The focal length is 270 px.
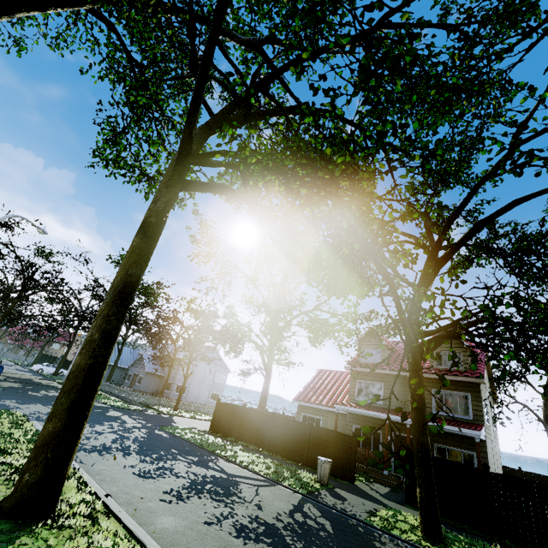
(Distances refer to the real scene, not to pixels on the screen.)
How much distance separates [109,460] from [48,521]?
194 inches

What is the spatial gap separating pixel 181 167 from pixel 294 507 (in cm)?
1097

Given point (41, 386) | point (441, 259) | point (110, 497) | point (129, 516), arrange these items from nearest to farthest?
point (129, 516) → point (110, 497) → point (441, 259) → point (41, 386)

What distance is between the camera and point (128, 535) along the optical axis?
17.2 feet

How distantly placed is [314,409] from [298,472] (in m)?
9.59

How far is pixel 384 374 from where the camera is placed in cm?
1947

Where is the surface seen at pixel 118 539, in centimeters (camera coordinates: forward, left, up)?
(495, 280, -480)

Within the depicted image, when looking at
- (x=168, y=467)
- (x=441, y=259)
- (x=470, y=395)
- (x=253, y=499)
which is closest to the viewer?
(x=253, y=499)

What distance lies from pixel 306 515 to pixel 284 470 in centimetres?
451

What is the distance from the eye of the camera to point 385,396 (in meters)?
18.8

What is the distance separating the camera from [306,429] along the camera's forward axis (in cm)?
1609

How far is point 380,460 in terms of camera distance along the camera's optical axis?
1580cm

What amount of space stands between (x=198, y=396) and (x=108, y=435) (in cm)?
3470

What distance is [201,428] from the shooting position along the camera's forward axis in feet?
71.4

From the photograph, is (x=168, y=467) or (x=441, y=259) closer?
(x=168, y=467)

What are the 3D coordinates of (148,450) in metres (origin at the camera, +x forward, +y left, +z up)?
(11.49, 5.26, -7.42)

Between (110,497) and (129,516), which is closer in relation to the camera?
(129,516)

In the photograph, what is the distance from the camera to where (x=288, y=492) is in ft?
33.6

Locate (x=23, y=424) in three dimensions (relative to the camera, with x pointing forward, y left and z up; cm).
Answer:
(1109, 1014, -608)

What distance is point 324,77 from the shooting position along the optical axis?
19.6 ft

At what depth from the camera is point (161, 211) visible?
7.49m

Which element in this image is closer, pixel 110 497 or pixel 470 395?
pixel 110 497

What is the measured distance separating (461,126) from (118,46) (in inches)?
809
